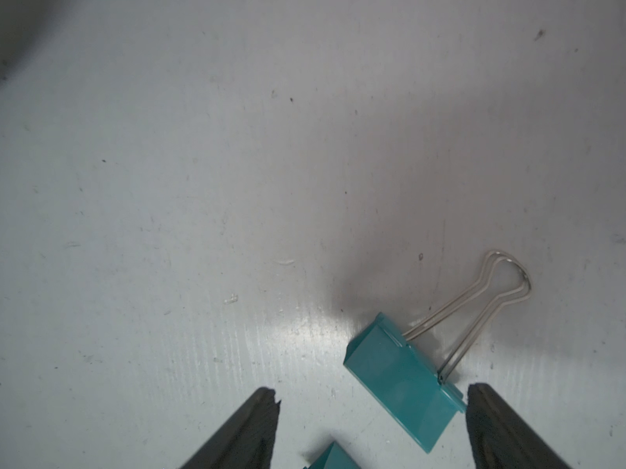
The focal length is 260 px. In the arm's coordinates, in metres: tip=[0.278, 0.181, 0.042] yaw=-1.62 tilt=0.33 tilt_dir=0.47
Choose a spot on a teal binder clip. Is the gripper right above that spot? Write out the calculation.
Teal binder clip: pixel (389, 365)
Where the gripper would land: (362, 366)
Gap right in the picture ≈ 0.010 m
Gap up in the picture ≈ -0.002 m
Picture right, in the arm's axes = (cos(yaw), sin(yaw)) = (cos(-1.62), sin(-1.62)) = (-0.049, -0.999)
Picture up, in the arm's axes = (-sin(yaw), cos(yaw)) = (0.999, -0.049)
Move = gap right × picture right + gap up × picture up = 0.010 × (-0.049, -0.999) + (-0.002) × (0.999, -0.049) = (-0.002, -0.010) m
New position = tip + move = (0.278, 0.181) + (-0.002, -0.010) = (0.276, 0.171) m
Length of the move = √((-0.002)² + (-0.010)²) = 0.010 m
Lined up (within 0.02 m)? 0.010 < 0.02, so yes
